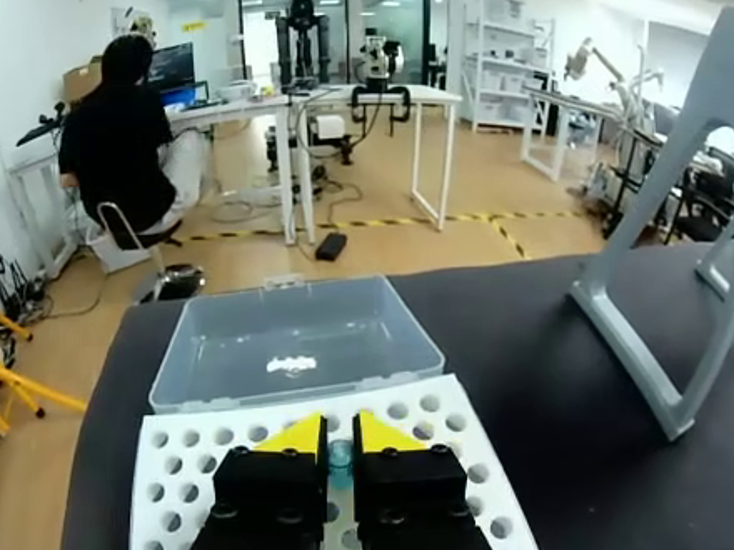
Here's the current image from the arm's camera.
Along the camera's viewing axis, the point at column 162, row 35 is 348.5 centimeters out.
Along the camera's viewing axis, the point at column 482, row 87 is 379.0 centimeters out.
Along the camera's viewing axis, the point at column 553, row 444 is 17.4 centimeters out.
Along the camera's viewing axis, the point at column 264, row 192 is 204.4 centimeters out.
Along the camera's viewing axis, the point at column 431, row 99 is 145.9 centimeters out.
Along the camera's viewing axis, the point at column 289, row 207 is 168.2 centimeters out.
